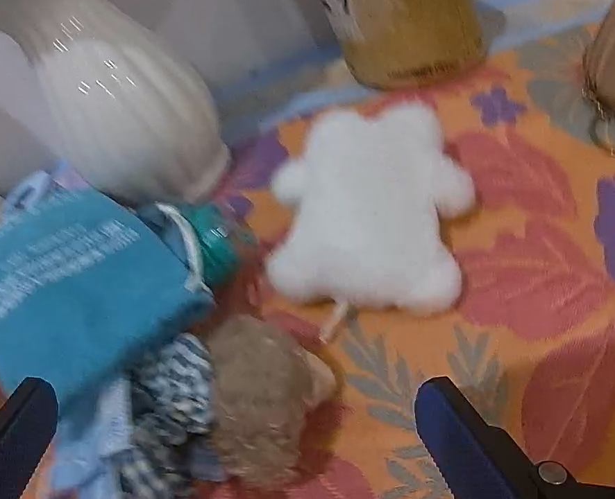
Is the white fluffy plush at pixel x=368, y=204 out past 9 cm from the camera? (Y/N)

Y

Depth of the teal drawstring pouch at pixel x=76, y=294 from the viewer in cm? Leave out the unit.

15.3

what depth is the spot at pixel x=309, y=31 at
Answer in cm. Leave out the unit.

32.9

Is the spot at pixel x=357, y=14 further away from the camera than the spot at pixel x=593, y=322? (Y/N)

Y

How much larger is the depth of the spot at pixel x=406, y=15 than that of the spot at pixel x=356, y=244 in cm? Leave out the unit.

5.1

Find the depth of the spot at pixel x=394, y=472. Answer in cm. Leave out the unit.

12.8

